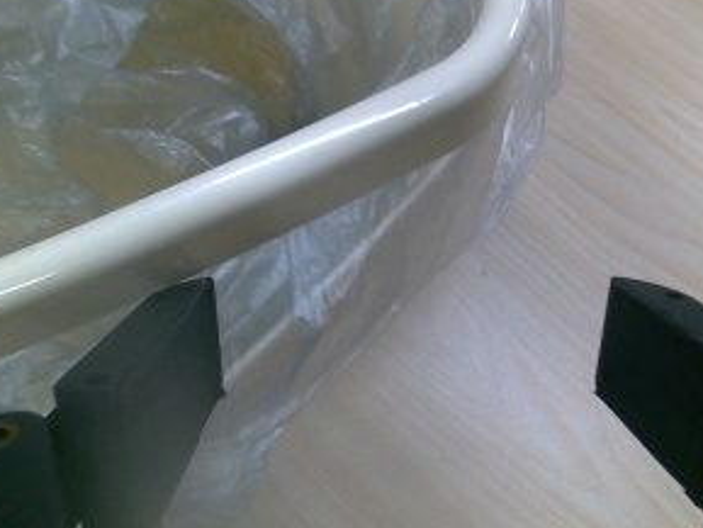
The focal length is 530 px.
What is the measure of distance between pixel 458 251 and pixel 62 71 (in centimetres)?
18.8

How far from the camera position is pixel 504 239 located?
0.275 meters

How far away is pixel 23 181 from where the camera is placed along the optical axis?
0.555ft

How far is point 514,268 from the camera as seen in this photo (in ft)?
0.885

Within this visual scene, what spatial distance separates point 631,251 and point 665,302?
8.18 inches

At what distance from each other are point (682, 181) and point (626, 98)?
0.057 m

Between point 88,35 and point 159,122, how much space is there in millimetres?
37

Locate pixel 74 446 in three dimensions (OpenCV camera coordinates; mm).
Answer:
(-33, 22, 62)

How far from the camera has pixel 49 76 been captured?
0.168 meters

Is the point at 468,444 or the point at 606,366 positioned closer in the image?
the point at 606,366

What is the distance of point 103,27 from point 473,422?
217 millimetres

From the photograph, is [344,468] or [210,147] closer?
[210,147]

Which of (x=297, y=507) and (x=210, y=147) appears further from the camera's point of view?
(x=297, y=507)

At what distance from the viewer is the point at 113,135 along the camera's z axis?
0.183 metres

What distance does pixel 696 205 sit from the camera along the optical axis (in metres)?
0.278

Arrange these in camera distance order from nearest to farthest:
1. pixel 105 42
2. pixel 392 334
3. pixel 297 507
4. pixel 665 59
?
pixel 105 42 → pixel 297 507 → pixel 392 334 → pixel 665 59

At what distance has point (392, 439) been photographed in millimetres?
246

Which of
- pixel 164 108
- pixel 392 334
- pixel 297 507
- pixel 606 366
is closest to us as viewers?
pixel 606 366

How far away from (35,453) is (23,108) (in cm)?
14.6

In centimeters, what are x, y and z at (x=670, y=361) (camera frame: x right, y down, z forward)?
(5.0, 1.5, 8.1)

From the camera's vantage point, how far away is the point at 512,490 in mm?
238

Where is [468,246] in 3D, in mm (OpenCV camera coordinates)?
(61, -9, 274)

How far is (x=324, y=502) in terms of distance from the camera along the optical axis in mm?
239
